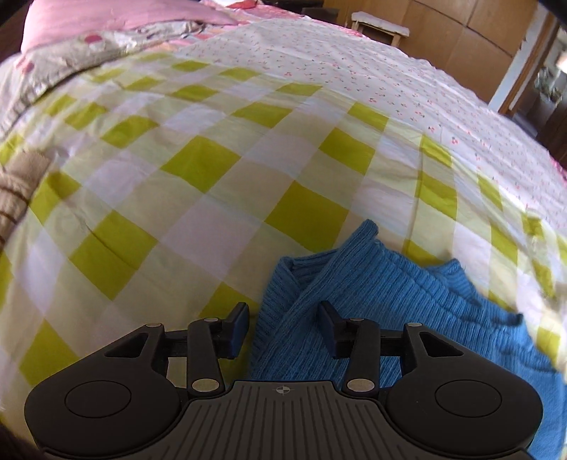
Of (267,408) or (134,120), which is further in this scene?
(134,120)

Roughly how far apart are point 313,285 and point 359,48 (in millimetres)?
775

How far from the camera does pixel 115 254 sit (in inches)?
6.57

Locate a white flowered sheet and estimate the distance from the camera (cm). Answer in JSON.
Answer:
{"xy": [337, 71], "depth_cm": 43.8}

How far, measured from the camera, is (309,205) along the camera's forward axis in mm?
221

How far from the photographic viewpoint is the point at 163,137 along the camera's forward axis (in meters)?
0.239

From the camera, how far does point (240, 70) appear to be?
383 mm

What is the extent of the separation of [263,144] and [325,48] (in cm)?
50.5

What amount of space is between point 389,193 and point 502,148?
481mm

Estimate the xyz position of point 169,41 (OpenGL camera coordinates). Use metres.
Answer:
(-0.290, 0.513, -0.476)

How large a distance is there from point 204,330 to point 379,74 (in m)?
0.616

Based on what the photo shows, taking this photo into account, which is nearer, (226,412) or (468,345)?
(226,412)

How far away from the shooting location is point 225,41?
491 millimetres

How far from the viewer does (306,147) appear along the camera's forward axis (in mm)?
261

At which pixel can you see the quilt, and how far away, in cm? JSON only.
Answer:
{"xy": [177, 212], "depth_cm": 19.5}

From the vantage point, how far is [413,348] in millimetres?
70

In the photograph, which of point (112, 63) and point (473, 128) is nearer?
point (112, 63)

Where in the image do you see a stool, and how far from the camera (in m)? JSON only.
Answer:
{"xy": [379, 28], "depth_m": 1.165}

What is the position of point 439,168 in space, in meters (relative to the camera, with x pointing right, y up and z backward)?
(0.203, 0.098, -0.294)

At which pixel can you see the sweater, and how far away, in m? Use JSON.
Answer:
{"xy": [372, 293], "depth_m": 0.158}

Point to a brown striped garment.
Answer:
[15,191]

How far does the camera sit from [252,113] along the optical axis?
28.6cm
